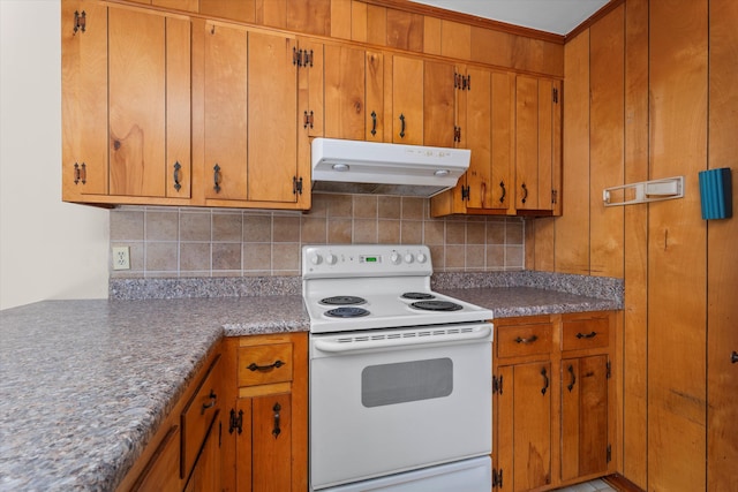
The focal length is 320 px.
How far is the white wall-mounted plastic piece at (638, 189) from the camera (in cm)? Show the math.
Edge pixels: (601, 198), (684, 186)
Actual span ≈ 38.9 cm
Apparent span = √((684 − 601)² + (198 − 186)²) = 84 px
Depth = focal length × actual span / apparent span = 320 × 38.9 / 84 = 148.2 cm
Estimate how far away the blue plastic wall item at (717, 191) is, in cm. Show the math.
Edge pixels: (715, 168), (717, 219)
Actual span ≈ 19.7 cm
Apparent span = √((717 − 715)² + (219 − 168)²) = 51 px
Depth = focal length × actual span / apparent span = 320 × 19.7 / 51 = 123.6 cm
